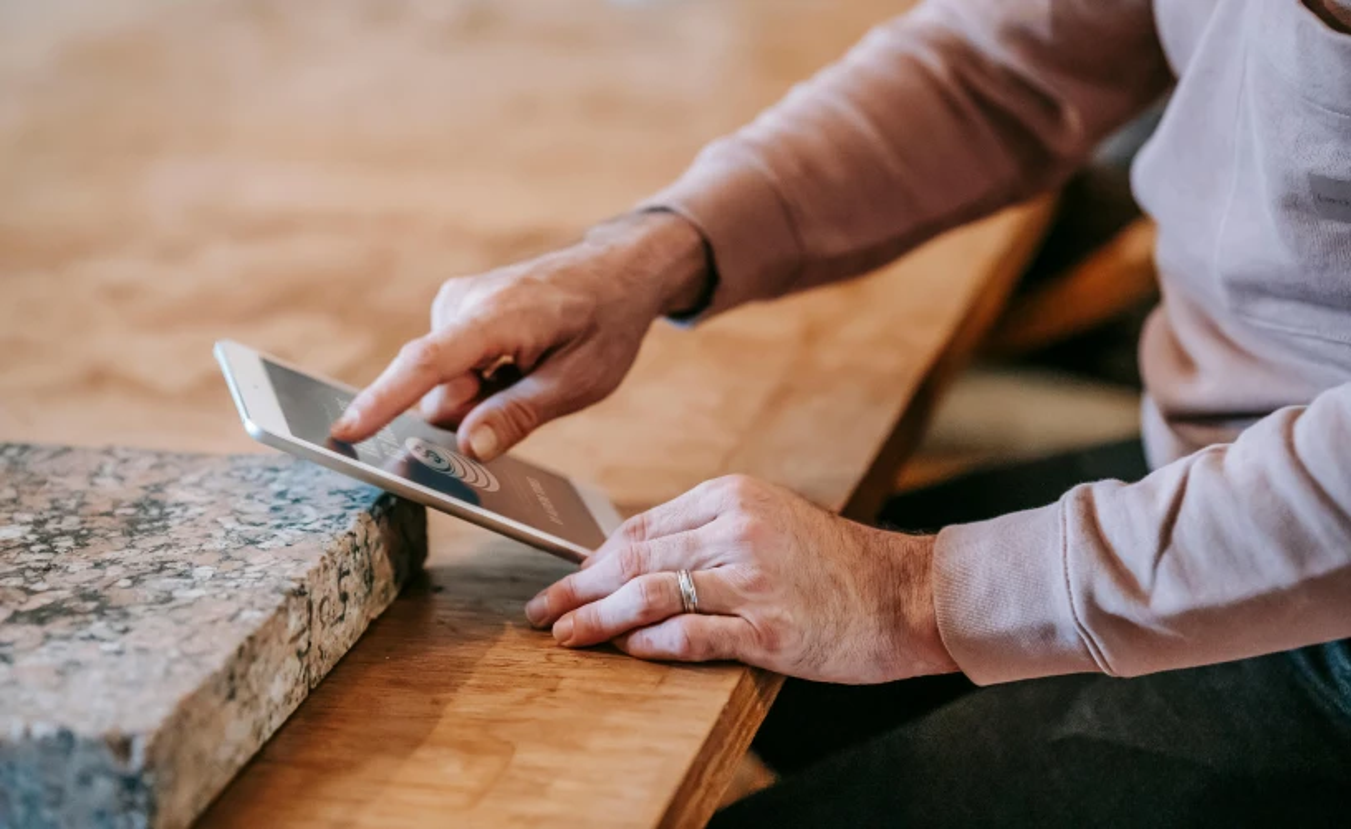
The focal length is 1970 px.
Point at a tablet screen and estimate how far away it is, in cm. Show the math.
Position in the image: (437, 460)
Opposite edges: (272, 388), (603, 533)
Apparent span = sqrt((603 - 272)^2 + (533 - 388)^2) = 361 px
Actual span: about 16.5 cm
Distance from the camera = focal length * actual span / apparent span = 1970 * 16.5 / 361 = 90.0 cm
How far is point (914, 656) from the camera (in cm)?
83.6
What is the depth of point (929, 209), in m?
1.108
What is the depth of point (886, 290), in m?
1.243
